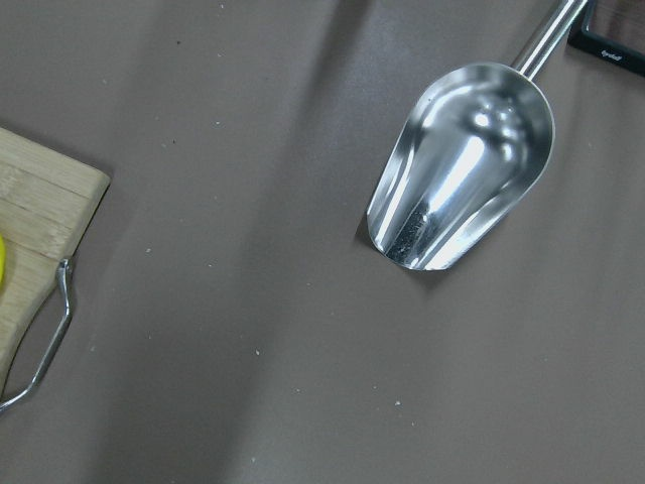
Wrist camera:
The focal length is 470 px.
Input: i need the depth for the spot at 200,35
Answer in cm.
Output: roughly 34.7 centimeters
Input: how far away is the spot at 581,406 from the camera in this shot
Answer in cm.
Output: roughly 33.5 centimeters
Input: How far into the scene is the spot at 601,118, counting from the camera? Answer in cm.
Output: roughly 36.6 centimeters
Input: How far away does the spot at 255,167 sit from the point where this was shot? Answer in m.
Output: roughly 0.338 meters
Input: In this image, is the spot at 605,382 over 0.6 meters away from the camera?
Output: no
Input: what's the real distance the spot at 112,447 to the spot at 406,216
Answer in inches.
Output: roughly 9.8 inches
